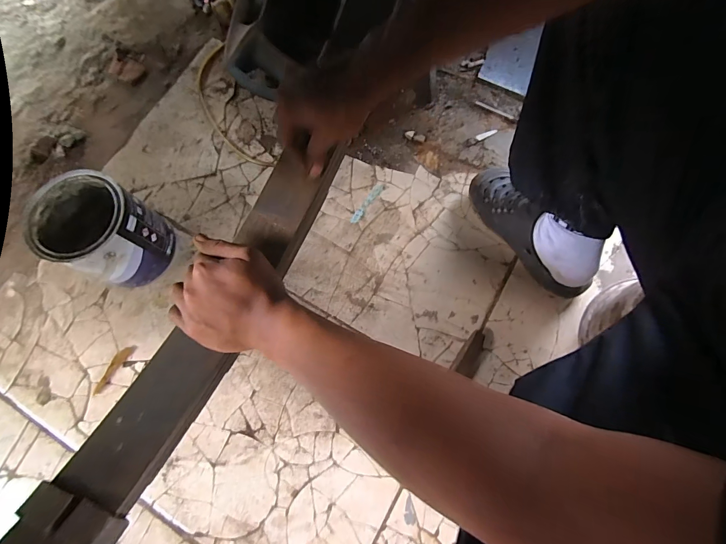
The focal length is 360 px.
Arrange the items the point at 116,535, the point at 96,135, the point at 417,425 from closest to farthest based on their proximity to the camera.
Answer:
the point at 417,425 < the point at 116,535 < the point at 96,135

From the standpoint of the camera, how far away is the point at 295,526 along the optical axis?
1.781 feet

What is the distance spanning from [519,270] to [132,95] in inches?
33.26

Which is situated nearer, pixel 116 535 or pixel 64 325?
pixel 116 535

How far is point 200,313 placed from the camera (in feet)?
1.113

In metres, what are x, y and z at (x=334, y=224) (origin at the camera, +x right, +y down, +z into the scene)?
(-0.054, -0.091, 0.683)

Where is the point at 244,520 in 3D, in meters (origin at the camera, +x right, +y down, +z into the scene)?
(-0.181, 0.379, 0.543)

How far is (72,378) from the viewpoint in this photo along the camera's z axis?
597 millimetres

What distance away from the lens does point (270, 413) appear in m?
0.593

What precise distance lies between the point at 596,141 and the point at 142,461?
0.606 m

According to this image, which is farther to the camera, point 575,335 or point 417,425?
point 575,335

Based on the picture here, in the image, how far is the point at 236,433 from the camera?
58.3 cm

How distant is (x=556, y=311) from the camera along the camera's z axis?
60.1cm

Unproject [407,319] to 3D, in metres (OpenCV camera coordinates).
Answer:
(0.078, 0.082, 0.618)

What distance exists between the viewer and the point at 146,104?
73.8cm

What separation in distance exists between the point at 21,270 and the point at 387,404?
765 millimetres

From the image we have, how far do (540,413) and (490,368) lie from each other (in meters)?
0.401

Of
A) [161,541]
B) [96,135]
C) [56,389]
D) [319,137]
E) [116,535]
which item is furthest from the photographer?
[96,135]

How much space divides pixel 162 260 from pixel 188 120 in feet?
1.001

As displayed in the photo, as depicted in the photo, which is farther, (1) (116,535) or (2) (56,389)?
(2) (56,389)

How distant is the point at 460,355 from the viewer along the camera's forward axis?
0.590 m

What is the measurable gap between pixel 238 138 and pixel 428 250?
17.44 inches

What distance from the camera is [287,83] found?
34.8 cm
